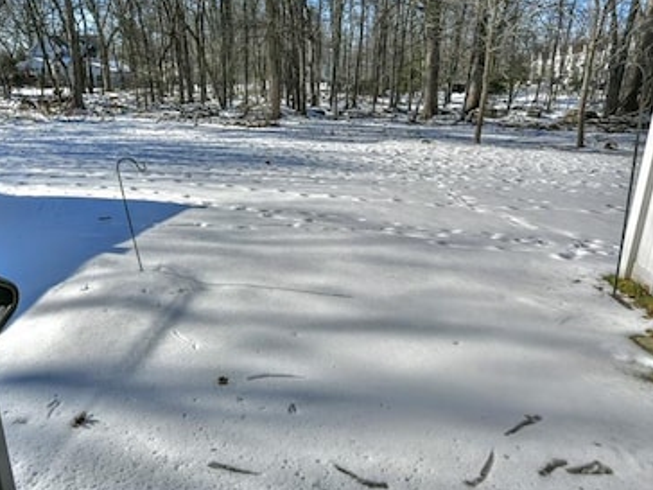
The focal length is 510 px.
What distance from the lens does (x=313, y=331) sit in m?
2.87

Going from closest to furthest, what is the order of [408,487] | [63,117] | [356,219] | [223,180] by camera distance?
[408,487] → [356,219] → [223,180] → [63,117]

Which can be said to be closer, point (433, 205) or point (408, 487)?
point (408, 487)

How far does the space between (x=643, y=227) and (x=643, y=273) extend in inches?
12.2

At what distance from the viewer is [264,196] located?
5.82 meters

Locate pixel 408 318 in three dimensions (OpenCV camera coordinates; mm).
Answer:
(457, 432, 3069)

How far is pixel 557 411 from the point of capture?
7.53ft

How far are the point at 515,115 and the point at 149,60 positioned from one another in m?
14.7

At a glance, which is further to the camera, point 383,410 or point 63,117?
point 63,117

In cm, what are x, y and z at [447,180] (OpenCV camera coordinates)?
(164, -91, 743)

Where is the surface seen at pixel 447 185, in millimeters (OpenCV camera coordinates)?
(1559, -788, 7041)

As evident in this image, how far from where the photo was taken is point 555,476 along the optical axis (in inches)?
75.5

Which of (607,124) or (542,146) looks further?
(607,124)

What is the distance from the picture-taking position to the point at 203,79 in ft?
67.7

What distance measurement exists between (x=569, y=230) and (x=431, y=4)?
32.4 ft

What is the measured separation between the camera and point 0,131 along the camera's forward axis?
38.3 feet

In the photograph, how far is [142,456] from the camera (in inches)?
72.5

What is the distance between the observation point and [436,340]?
9.34 feet

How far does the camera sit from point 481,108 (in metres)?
11.2

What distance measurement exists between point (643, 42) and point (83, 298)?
12925mm

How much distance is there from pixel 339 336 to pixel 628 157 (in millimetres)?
9825

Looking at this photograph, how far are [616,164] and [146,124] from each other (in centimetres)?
1113

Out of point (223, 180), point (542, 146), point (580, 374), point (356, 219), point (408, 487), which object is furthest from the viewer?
point (542, 146)
